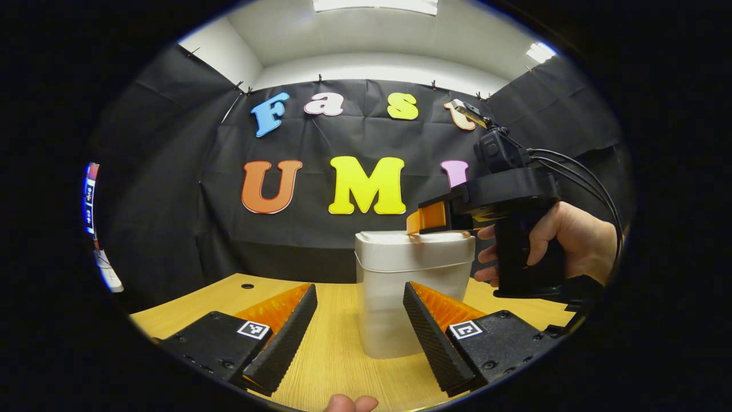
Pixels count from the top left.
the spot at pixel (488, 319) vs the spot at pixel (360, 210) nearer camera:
The spot at pixel (488, 319).
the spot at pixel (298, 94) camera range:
31.1 inches.
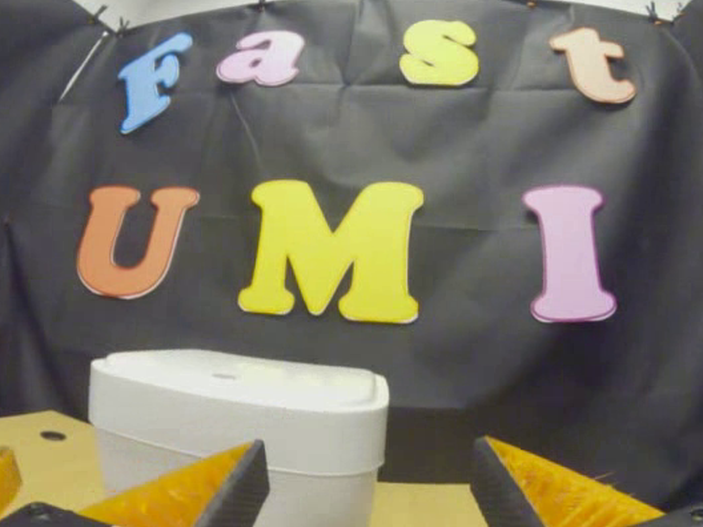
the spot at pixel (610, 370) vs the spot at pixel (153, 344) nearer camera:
The spot at pixel (610, 370).
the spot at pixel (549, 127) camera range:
30.8 inches.
